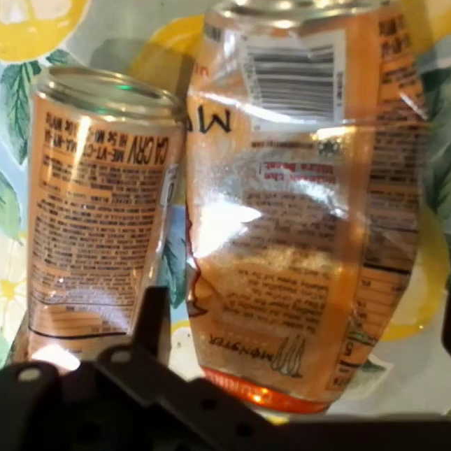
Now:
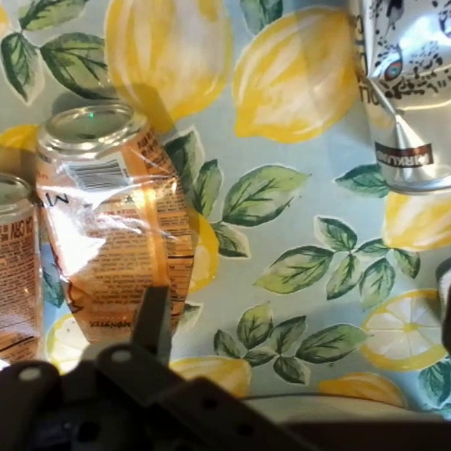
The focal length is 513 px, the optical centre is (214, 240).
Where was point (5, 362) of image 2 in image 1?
[74, 357]
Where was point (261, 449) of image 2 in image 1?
on the gripper
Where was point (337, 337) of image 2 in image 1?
out of view
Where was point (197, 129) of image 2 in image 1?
out of view
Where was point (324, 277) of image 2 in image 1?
out of view
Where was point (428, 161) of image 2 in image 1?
out of view
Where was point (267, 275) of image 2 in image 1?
out of view
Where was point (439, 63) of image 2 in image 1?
out of view
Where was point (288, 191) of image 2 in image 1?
out of view
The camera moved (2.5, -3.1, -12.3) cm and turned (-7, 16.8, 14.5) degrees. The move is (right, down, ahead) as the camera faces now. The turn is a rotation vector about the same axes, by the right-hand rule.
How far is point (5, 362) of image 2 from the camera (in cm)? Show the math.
In image 1: (74, 357)
Lens distortion: small
Corrected for the turn = (74, 357) rotated by (7, -16.8, -14.5) degrees = (-68, 358)
Disparity in x = -68 − 5 = -73 px
Pixels from centre = -68 − 214 = -282 px
Depth = (focal length × move right − pixels from centre × move ahead) ÷ disparity = (513 × 2.5 − (-282) × (-12.3)) ÷ (-73) = (1282.5 − 3468.6) ÷ (-73) = -2186.1 ÷ (-73) = 29.9 cm
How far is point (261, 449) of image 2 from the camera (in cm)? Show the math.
In image 1: it moves with the camera, so can't triangulate
Depth by eye ≈ 7.9 cm
